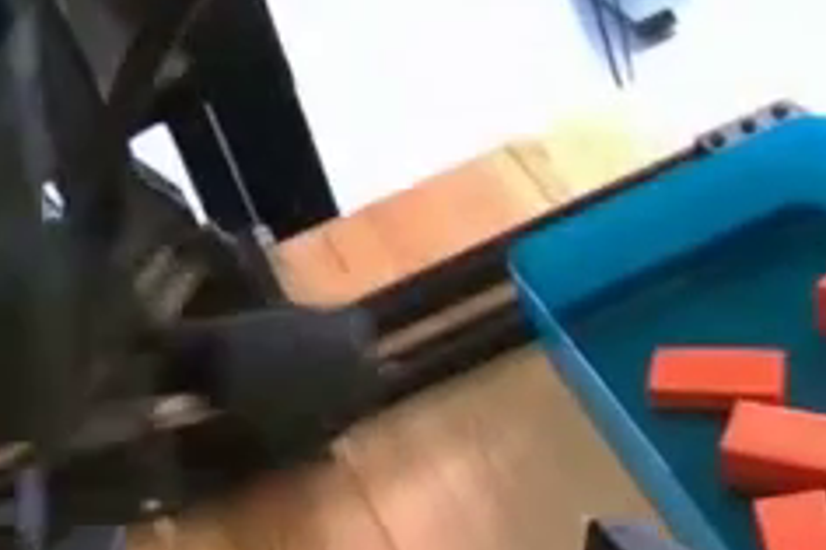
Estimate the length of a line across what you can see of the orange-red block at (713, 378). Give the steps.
Actual size ≈ 6.2 cm
Edge pixels: (649, 378), (785, 378)
Size in the image = 785 − 649 = 136 px
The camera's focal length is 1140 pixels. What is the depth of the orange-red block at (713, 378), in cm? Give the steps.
Distance from the camera = focal length × actual size / size in the image = 1140 × 6.2 / 136 = 52.0 cm
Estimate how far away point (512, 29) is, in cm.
249.1
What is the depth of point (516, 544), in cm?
54.5
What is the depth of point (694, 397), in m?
0.553
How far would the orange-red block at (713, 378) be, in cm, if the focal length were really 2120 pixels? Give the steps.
Distance from the camera = focal length × actual size / size in the image = 2120 × 6.2 / 136 = 96.6 cm
